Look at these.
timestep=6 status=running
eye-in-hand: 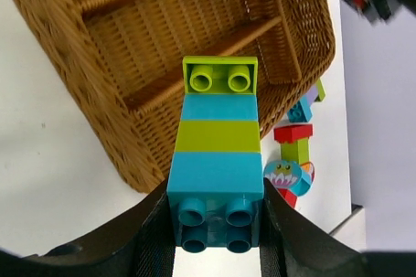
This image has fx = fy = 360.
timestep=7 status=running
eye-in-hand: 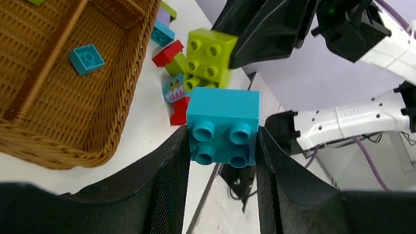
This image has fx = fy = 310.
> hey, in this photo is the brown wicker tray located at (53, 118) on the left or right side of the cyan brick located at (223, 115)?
left
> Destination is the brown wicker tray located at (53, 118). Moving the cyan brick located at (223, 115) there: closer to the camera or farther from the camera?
farther
